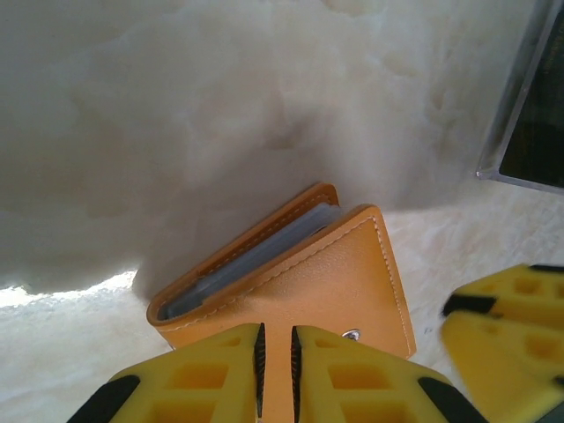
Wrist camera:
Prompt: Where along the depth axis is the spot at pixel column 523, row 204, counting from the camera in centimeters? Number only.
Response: 28.3

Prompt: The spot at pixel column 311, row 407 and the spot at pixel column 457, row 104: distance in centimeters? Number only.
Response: 16.2

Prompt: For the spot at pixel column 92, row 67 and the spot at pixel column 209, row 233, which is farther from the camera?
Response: spot at pixel column 209, row 233

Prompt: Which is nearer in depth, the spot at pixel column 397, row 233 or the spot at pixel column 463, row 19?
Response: spot at pixel column 463, row 19

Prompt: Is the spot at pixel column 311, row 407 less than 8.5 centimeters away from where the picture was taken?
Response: yes

